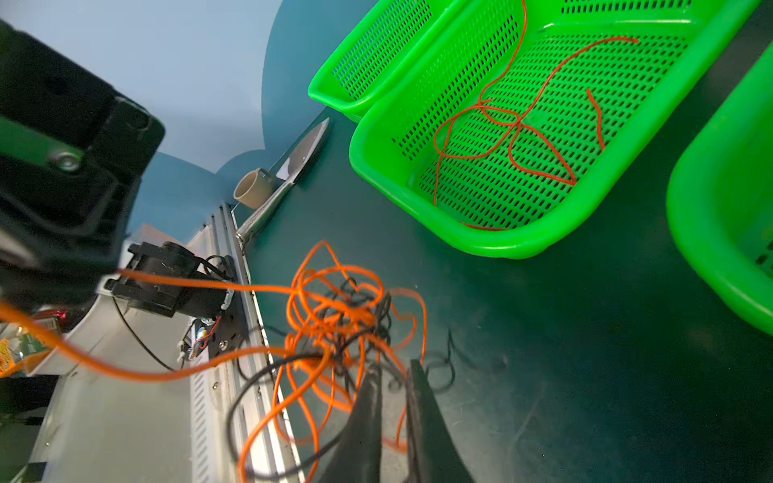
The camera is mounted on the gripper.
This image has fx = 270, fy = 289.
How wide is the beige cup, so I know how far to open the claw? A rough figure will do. 8 cm
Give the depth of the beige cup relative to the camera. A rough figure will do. 55 cm.
